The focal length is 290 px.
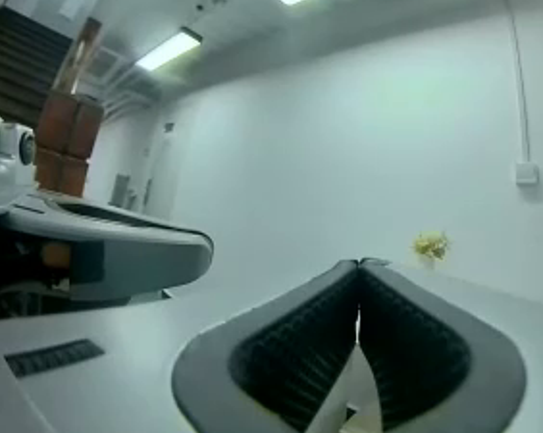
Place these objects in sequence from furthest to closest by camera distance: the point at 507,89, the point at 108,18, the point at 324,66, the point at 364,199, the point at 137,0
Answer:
the point at 108,18 > the point at 137,0 > the point at 324,66 > the point at 364,199 > the point at 507,89

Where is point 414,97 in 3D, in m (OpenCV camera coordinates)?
(0.723, -0.584, 1.258)

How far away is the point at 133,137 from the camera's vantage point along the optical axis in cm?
438.4

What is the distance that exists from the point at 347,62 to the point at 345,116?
0.389 meters

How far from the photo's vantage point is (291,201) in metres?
1.833

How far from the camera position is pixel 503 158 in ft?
3.108

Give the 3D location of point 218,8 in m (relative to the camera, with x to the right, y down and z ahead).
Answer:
(-0.550, -1.651, 2.042)

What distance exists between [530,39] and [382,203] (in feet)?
3.654

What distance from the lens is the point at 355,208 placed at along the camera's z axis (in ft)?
4.911

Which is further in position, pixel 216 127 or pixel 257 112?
pixel 216 127

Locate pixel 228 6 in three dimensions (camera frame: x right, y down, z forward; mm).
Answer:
(-457, -1630, 1981)

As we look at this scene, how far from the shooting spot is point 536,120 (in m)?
0.827

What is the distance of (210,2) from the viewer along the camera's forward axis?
1.972m

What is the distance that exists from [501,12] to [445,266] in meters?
1.318

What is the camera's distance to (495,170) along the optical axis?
3.197ft

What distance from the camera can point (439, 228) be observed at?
116.3 cm

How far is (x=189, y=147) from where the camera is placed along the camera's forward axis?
290.7 centimetres

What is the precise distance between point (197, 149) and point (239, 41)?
1.120 m

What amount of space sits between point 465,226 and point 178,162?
8.903 ft

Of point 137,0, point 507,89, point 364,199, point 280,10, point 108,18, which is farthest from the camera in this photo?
point 108,18

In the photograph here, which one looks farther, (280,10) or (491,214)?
(280,10)

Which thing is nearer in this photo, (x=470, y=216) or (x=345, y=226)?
(x=470, y=216)

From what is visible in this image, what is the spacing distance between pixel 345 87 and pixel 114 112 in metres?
4.799
